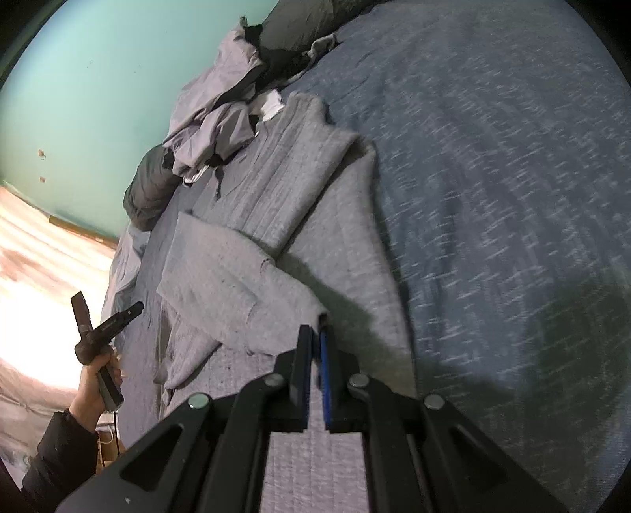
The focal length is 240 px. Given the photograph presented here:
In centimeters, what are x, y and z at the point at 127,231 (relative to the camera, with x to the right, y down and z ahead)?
(-108.5, -23.1, 108.7)

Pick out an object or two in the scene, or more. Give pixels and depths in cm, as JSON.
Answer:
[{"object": "grey sweater", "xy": [275, 205], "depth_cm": 24.3}]

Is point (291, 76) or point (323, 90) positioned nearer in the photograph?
point (323, 90)

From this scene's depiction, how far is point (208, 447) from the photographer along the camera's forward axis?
0.05 meters

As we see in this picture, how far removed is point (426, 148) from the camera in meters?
0.15

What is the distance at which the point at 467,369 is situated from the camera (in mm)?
98

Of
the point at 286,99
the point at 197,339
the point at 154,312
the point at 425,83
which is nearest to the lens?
the point at 425,83

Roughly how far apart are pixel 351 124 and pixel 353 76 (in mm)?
133

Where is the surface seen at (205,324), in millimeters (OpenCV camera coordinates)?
(-131, 64, 264)

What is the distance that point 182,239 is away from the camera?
44.2 centimetres

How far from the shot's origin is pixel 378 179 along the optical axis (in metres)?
0.18

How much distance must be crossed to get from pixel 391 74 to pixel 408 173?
0.17 meters

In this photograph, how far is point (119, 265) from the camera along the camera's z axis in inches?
43.35

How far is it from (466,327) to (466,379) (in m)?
0.03

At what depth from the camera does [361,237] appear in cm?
15.3

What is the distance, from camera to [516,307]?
8.9cm

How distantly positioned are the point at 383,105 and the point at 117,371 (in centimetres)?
59.1

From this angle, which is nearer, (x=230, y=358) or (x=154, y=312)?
(x=230, y=358)
